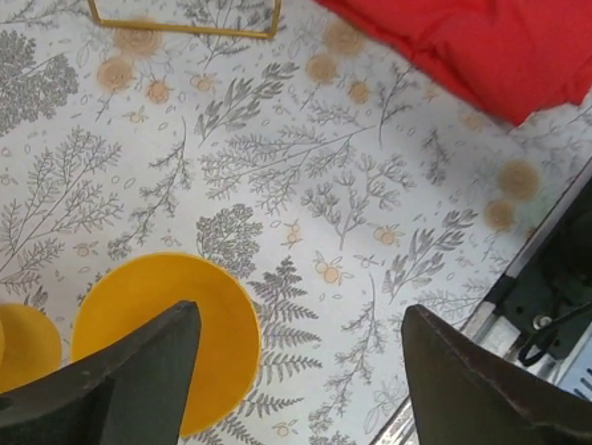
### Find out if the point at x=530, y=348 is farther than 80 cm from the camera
no

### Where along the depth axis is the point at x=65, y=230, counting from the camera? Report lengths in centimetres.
39.9 cm

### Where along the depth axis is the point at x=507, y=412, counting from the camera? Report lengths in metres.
0.073 m

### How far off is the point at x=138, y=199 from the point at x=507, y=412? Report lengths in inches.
14.8 in

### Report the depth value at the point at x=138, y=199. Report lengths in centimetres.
41.3 cm

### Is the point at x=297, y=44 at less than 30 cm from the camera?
no

